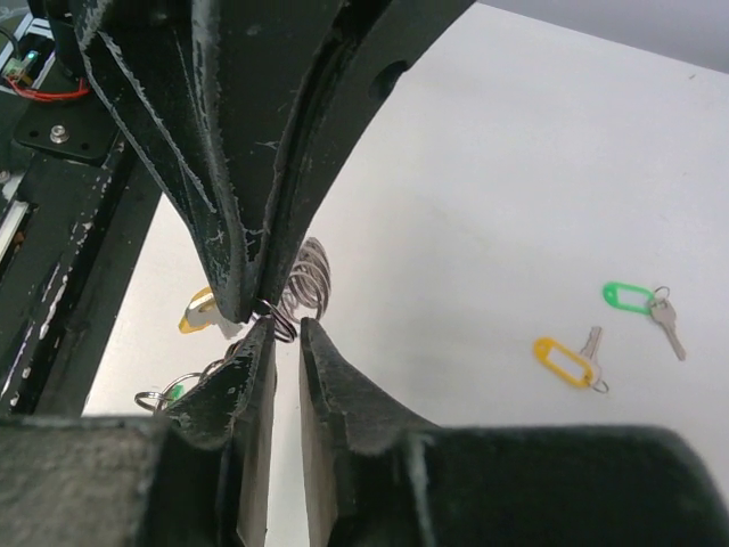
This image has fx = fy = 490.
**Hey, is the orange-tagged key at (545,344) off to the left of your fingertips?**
nope

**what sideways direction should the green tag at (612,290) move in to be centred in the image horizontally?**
left

